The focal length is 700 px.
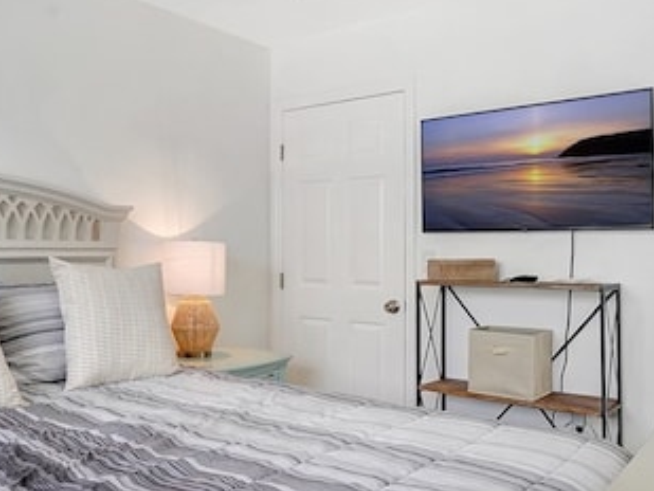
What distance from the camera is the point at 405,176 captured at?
3879mm

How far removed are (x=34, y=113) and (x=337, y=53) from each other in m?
1.84

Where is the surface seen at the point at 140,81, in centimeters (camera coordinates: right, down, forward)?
(-95, -83, 347)

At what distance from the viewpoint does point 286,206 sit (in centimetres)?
427

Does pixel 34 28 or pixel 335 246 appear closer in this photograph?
pixel 34 28

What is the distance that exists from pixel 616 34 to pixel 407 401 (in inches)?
77.8

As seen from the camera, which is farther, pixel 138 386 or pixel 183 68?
pixel 183 68

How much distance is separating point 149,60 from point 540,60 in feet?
6.19

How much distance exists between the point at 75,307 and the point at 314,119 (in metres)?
2.23

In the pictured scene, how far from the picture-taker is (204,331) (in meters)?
3.20

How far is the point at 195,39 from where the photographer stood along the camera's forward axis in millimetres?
3810

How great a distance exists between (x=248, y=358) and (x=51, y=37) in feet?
5.66

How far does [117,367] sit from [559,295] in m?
2.13

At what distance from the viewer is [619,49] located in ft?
11.1

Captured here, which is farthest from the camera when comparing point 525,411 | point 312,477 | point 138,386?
point 525,411

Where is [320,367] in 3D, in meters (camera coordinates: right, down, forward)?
(-0.05, 0.72, 4.11)

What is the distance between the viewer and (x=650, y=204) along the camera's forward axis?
3281mm

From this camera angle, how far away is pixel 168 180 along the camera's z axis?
3.61 m

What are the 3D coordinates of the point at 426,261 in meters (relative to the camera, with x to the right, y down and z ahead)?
(0.50, 0.09, 3.80)

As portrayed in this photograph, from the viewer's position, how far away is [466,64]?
12.3ft

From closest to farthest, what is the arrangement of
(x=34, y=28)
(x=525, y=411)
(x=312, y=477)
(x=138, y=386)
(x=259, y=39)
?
(x=312, y=477) < (x=138, y=386) < (x=34, y=28) < (x=525, y=411) < (x=259, y=39)

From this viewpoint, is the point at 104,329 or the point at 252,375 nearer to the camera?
the point at 104,329

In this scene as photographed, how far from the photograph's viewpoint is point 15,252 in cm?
266
